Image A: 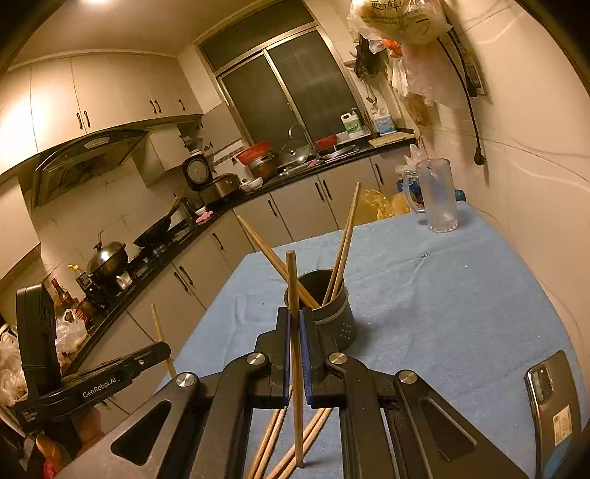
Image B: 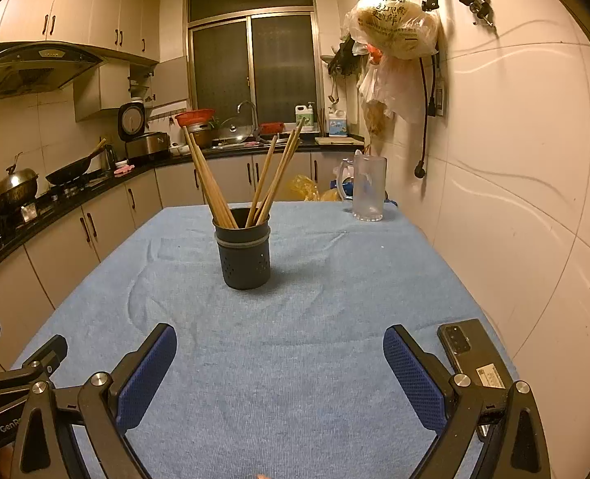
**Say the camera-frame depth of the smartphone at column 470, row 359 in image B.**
0.7 feet

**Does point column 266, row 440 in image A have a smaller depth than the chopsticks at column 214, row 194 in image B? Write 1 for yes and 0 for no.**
1

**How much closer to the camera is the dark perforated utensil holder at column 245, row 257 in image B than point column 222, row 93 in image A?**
4.5 feet

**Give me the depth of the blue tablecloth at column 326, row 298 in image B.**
1.1 feet

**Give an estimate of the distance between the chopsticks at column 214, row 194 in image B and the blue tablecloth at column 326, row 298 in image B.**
0.7 feet

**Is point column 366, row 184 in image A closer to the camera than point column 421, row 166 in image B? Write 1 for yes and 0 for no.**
0

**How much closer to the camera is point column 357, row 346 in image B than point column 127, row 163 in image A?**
3.7 feet

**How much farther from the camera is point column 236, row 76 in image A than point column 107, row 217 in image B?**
1.8 feet

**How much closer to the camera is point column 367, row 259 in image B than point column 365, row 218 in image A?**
1.3 feet

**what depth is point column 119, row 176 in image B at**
3.9 feet

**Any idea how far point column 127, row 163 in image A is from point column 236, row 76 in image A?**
4.2 feet

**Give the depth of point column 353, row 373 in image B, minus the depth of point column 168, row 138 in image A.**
-4.1 feet

